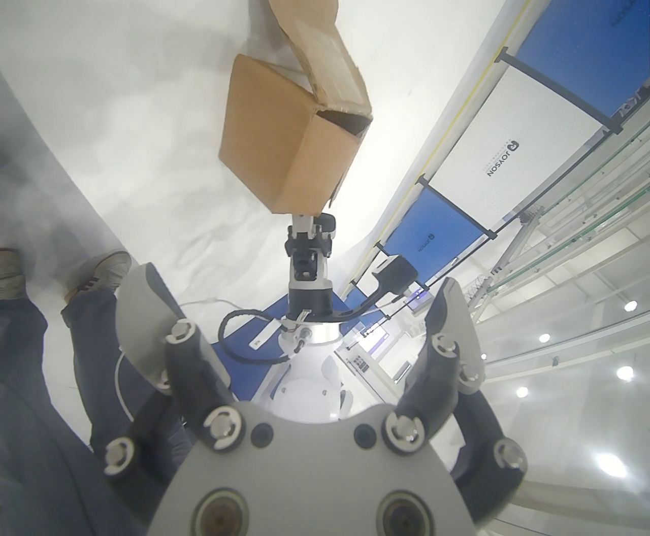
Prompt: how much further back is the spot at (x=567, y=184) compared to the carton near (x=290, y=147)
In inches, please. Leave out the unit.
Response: 145.1

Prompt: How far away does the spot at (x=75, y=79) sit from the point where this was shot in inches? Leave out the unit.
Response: 4.5

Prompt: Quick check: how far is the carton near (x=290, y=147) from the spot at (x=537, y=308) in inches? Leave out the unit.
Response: 258.0

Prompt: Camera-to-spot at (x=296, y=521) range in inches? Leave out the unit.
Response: 1.8

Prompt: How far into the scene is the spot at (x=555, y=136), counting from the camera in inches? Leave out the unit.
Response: 79.2

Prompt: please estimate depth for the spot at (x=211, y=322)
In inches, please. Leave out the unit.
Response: 18.1

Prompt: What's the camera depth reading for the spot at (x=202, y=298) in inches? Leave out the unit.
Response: 14.7

